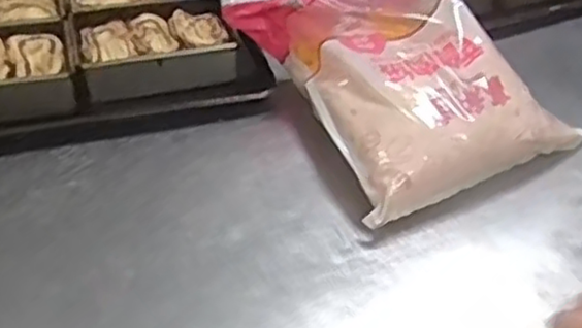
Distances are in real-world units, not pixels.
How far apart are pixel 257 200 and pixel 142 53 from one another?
0.244 metres

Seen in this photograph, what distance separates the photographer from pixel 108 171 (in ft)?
2.688

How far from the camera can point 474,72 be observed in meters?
0.814

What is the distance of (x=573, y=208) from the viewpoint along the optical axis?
0.795 metres

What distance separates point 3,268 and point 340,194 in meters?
0.352

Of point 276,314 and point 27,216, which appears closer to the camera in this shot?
point 276,314

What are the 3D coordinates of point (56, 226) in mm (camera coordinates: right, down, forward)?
(-241, 66, 765)

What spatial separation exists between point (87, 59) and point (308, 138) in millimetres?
277

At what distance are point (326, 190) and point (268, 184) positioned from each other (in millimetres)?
66

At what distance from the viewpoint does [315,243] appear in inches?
29.49

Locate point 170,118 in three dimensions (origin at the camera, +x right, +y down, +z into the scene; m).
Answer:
(-0.143, -0.054, 0.886)

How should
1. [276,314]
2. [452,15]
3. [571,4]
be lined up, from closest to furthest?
[276,314] < [452,15] < [571,4]

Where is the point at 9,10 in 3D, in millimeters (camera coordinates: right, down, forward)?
(-350, -190, 957)

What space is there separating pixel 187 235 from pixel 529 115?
1.342 ft

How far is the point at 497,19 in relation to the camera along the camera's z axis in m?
1.109

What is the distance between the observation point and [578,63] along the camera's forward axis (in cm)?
96.9

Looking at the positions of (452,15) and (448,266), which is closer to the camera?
(448,266)

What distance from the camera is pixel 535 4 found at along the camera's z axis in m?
1.082

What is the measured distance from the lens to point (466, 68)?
81.8 centimetres

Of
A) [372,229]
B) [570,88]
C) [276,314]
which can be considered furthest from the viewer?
[570,88]

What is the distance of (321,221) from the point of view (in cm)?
77.4

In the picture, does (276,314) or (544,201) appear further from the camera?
(544,201)

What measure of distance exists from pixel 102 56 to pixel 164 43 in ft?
0.245
